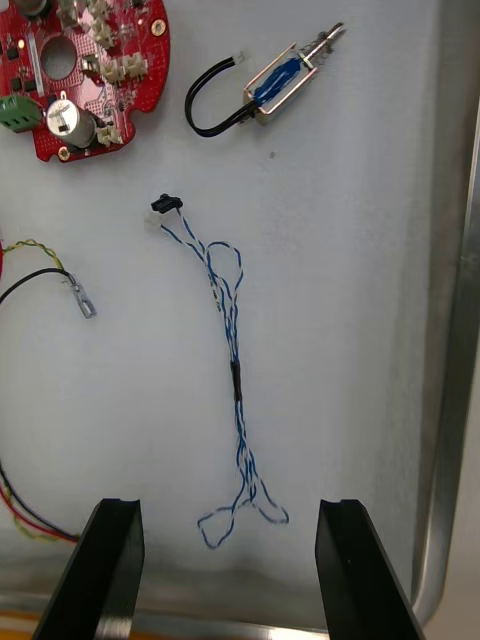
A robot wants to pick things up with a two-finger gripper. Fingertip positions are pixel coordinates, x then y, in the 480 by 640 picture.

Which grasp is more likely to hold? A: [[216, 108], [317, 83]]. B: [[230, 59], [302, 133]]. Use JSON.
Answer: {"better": "B", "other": "slips"}

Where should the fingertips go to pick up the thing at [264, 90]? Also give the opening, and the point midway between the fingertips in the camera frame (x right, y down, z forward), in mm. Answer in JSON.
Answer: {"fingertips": [[230, 68], [286, 138]], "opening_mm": 41, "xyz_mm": [12, -100, 181]}

